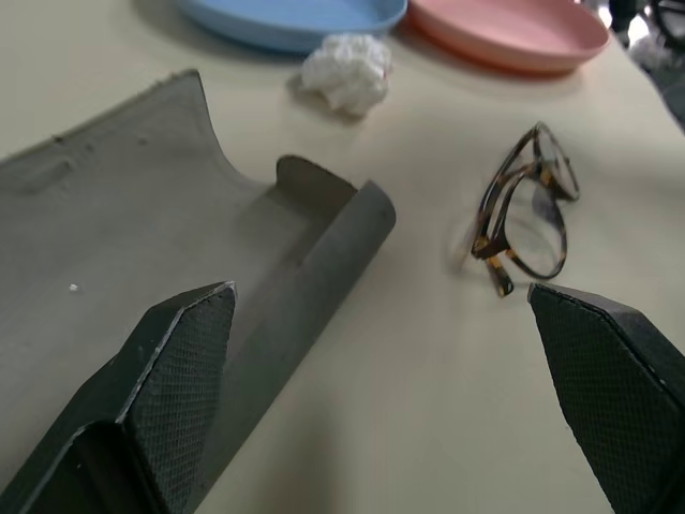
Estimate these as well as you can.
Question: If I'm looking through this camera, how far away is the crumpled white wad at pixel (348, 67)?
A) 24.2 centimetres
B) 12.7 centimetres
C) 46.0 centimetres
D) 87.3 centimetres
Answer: A)

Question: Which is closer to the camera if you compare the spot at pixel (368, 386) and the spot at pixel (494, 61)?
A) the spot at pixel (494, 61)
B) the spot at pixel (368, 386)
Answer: B)

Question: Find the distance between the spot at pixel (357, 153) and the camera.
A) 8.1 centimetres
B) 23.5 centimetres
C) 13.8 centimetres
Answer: B)

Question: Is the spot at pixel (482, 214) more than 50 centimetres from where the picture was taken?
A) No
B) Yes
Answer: A)

